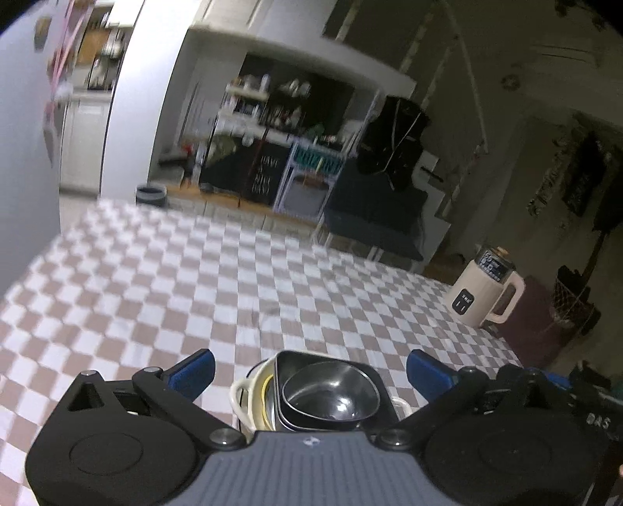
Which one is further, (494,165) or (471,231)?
(471,231)

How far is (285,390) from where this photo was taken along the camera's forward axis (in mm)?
284

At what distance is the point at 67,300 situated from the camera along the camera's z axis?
1.121 feet

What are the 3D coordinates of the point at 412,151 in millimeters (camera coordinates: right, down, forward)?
(810, -1054, 2033)

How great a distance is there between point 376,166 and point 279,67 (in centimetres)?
114.5

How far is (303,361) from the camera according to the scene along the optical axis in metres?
0.328

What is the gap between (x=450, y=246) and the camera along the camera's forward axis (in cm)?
285.3

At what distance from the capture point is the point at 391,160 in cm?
206.0

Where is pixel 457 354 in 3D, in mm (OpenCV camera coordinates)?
(353, 170, 624)

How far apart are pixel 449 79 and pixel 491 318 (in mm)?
2095

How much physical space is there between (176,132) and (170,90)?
20.59 inches

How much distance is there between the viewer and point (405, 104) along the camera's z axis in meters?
1.800

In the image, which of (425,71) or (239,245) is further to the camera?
(425,71)

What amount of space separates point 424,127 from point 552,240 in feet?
5.208

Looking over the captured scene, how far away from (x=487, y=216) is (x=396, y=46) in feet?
6.351

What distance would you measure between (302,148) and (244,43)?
1.006 metres

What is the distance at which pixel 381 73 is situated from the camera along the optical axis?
1.670 metres

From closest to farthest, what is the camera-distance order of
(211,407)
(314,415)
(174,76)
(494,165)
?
(314,415), (211,407), (174,76), (494,165)

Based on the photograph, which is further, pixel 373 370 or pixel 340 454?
pixel 373 370

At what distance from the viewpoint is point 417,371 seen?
0.123 meters

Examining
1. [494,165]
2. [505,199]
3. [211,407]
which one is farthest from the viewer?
[505,199]

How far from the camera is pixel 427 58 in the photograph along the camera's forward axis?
1617mm

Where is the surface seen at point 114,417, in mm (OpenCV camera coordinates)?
(-51, 35, 58)
